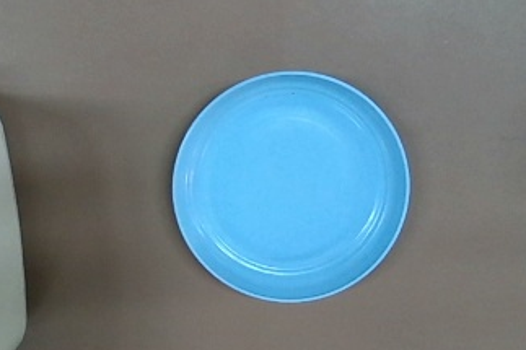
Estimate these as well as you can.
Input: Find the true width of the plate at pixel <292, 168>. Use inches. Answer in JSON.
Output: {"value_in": 7.8}
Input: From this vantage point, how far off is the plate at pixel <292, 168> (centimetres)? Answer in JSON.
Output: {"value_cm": 54.2}
